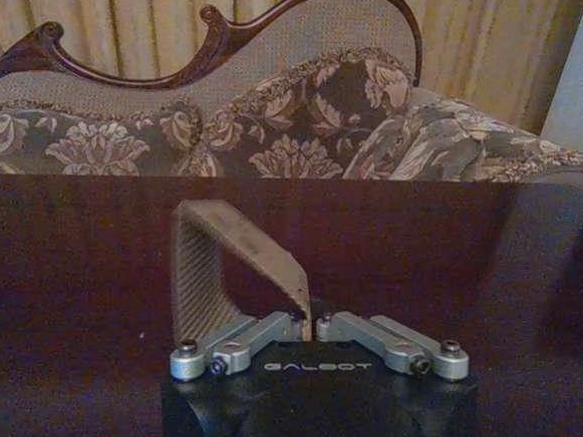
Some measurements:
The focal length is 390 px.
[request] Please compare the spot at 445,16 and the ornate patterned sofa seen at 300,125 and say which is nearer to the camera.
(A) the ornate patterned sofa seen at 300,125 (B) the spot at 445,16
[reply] A
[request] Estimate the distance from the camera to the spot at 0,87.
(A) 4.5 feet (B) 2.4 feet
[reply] A
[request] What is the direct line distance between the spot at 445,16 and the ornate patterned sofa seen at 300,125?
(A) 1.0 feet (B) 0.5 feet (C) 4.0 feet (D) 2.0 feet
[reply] C
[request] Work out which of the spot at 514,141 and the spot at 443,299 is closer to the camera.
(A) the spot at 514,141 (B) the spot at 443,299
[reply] B
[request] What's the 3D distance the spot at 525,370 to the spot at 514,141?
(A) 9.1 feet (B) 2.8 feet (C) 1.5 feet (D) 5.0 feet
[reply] B
